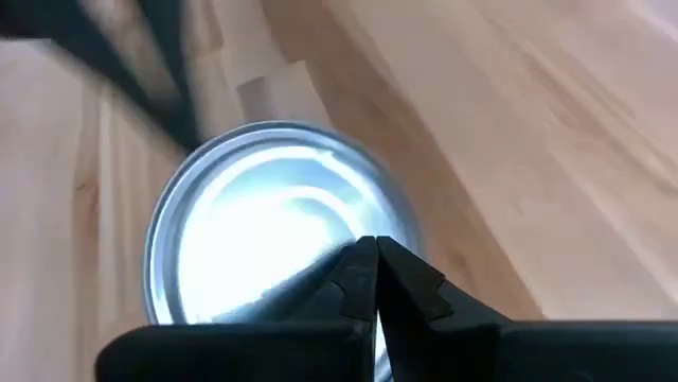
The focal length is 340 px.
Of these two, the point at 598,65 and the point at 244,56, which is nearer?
the point at 598,65

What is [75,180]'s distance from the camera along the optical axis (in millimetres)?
171

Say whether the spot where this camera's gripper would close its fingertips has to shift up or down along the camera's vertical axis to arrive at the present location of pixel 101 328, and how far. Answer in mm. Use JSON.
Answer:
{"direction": "down", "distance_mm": 36}

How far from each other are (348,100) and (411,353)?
125 millimetres

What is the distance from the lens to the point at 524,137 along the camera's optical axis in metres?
0.14

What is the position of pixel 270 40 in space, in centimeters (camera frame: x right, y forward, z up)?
(-4.3, 19.2, 8.5)

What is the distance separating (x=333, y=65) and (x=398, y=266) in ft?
0.42

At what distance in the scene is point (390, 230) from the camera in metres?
0.13

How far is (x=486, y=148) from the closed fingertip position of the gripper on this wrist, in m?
0.07

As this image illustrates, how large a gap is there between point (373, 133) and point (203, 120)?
88 mm

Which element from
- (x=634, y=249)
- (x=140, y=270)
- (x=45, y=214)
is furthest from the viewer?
(x=45, y=214)

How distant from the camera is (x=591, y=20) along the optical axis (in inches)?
6.42

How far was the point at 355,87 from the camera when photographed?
0.551ft

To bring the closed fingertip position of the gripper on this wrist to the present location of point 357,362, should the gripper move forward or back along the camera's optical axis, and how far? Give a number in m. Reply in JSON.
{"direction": "back", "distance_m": 0.073}

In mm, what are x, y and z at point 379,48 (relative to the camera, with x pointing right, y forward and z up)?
(17, 177, 74)

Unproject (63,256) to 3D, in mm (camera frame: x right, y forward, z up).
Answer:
(-128, 153, -29)

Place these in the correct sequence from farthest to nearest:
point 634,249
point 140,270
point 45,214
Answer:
point 45,214 > point 140,270 > point 634,249

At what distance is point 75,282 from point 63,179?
0.06 metres

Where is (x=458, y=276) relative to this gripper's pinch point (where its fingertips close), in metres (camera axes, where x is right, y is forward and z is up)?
(0.030, 0.014, -0.012)

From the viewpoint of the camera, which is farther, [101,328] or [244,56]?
[244,56]

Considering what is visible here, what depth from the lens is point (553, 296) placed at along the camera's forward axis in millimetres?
116

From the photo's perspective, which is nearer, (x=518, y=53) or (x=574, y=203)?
(x=574, y=203)

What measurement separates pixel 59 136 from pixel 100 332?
11.7 cm

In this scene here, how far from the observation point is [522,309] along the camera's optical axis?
116 mm

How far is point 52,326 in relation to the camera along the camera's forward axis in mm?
140

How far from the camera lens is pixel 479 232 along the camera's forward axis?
0.13 meters

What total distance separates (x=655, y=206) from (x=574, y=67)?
69mm
